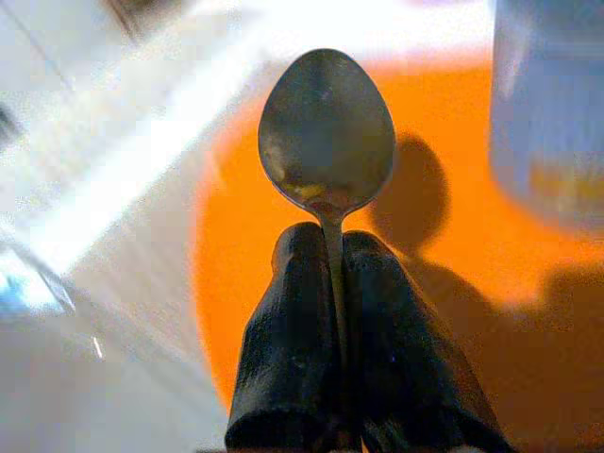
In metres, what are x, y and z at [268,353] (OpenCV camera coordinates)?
(-0.005, 0.021, 0.060)

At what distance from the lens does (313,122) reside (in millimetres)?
114

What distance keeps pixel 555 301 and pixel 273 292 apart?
0.269ft

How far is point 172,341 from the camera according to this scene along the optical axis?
0.17 m

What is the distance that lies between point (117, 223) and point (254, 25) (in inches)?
11.14

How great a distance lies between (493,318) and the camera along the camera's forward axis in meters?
0.11

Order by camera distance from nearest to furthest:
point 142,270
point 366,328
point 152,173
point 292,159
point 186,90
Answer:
1. point 366,328
2. point 292,159
3. point 142,270
4. point 152,173
5. point 186,90

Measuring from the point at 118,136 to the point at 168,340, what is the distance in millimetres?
204

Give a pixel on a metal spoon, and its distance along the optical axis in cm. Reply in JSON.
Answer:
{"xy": [327, 132], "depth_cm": 11.4}

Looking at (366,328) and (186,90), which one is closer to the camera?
(366,328)

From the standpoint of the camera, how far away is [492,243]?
0.12m

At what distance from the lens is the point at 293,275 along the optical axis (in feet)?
0.24

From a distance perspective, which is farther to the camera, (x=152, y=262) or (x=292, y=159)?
(x=152, y=262)

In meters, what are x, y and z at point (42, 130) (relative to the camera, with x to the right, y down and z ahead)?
(-0.234, -0.082, 0.344)

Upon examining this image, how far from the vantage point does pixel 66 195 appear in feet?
0.87

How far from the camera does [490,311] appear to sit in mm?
109

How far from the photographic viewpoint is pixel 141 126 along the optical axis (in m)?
0.31

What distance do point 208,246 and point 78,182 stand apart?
152 millimetres
